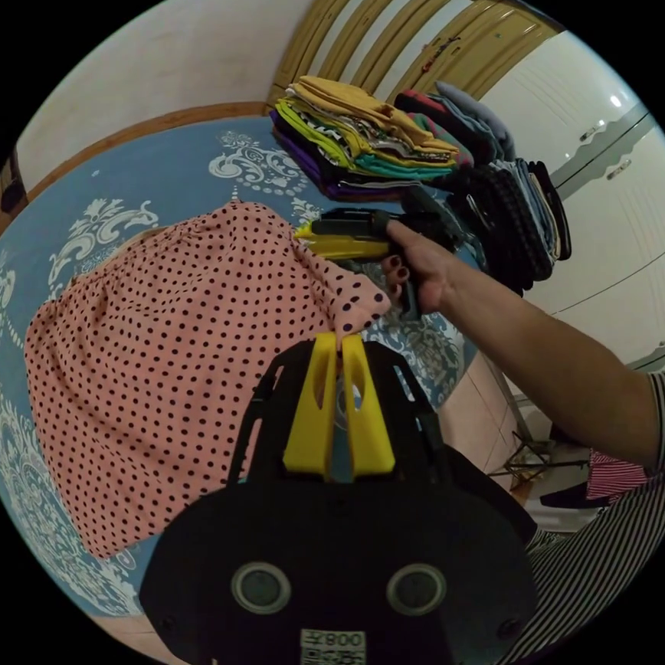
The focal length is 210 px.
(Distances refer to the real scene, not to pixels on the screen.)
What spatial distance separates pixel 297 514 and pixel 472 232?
902mm

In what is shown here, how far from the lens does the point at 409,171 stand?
432 mm

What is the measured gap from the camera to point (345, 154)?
0.372 metres

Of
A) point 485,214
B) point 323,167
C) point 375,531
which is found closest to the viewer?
point 375,531

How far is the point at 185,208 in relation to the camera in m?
0.319

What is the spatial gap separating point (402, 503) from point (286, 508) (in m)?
0.031

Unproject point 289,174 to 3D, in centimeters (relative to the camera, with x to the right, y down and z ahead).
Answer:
(-11.0, -39.4, 45.1)

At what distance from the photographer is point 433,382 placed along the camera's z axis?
1.181ft

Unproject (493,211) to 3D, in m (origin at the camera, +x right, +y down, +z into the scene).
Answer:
(0.554, -0.434, 0.556)

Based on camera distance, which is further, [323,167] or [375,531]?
[323,167]

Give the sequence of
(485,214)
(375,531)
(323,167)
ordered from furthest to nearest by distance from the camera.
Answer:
(485,214) → (323,167) → (375,531)

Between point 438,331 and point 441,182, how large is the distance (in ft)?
2.296

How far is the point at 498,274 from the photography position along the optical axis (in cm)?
61.2

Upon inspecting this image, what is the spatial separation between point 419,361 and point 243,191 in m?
0.492

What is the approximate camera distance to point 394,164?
39.7cm

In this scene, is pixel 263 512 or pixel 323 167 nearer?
pixel 263 512

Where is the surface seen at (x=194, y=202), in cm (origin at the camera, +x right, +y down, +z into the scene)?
(-27.3, -25.7, 33.1)

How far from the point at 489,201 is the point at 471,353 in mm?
574

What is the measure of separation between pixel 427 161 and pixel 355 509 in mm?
666

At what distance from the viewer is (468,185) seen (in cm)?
59.9

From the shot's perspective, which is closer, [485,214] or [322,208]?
[322,208]

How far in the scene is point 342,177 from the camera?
418mm

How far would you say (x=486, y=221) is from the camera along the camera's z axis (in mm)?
582
